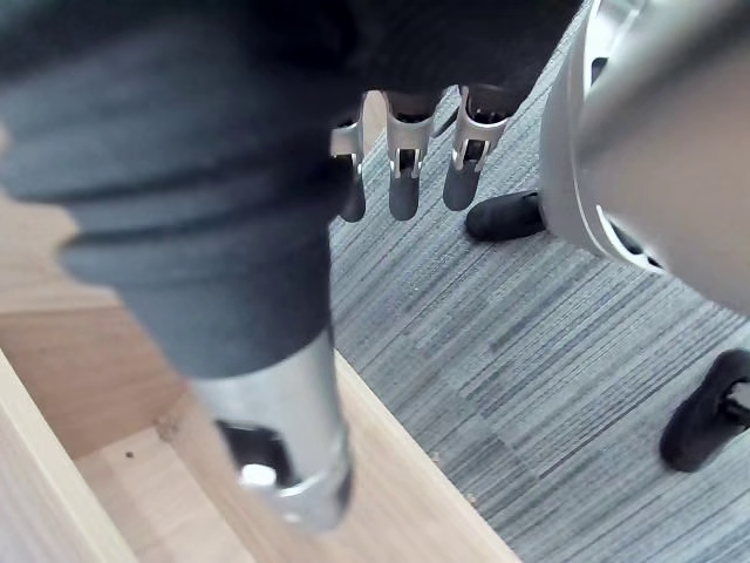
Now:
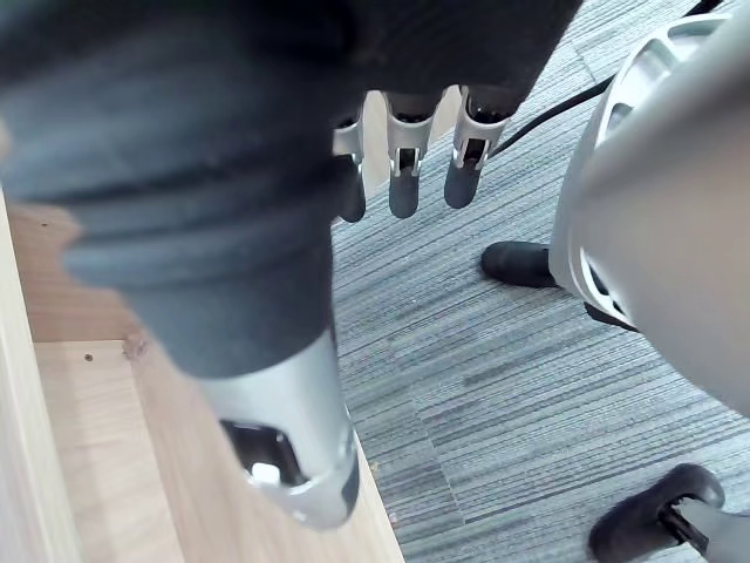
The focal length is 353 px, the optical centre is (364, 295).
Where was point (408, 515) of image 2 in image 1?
[484, 491]
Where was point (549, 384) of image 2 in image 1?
[571, 322]
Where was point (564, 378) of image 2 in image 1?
[583, 312]
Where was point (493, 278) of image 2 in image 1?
[484, 241]
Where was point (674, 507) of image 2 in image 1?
[729, 396]
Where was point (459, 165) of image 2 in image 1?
on the gripper
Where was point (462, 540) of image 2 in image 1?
[543, 495]
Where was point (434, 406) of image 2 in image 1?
[471, 381]
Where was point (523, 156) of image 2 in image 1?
hidden
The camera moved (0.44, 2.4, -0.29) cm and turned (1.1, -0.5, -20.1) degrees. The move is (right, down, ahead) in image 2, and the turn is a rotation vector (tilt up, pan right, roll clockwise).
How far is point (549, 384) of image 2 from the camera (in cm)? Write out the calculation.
Match in image 1: (571, 322)
Lens distortion: small
Without the rotation = (571, 322) rotated by (-1.1, 0.5, 20.1) degrees = (553, 400)
Parallax in y = 400 - 384 = 16 px
Pixels from centre = 400 - 295 = 105 px
Depth = (focal length * move down - pixels from centre * move ahead) / parallax = (353 * 2.4 - 105 * (-0.29)) / 16 = (847.2 - (-30.45)) / 16 = 877.65 / 16 = 54.9 cm
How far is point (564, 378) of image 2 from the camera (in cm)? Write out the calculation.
Match in image 1: (583, 312)
Lens distortion: small
Without the rotation = (583, 312) rotated by (-1.1, 0.5, 20.1) degrees = (567, 394)
Parallax in y = 394 - 378 = 16 px
Pixels from centre = 394 - 295 = 99 px
Depth = (focal length * move down - pixels from centre * move ahead) / parallax = (353 * 2.4 - 99 * (-0.29)) / 16 = (847.2 - (-28.71)) / 16 = 875.91 / 16 = 54.7 cm
